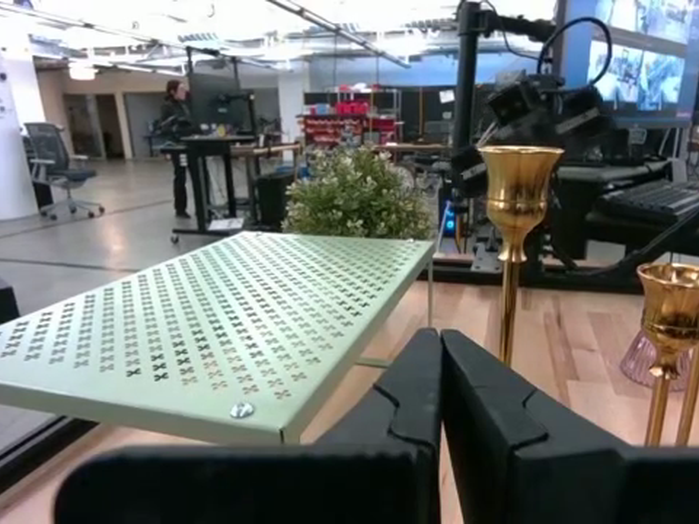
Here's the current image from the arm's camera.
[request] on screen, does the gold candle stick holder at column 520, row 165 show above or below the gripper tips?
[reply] above
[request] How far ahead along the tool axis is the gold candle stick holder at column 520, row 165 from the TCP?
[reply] about 0.081 metres
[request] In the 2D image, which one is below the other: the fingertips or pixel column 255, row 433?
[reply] pixel column 255, row 433
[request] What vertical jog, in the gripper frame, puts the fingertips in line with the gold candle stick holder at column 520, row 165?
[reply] up by 0.031 metres
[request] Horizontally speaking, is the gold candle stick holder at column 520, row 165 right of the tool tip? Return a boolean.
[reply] true
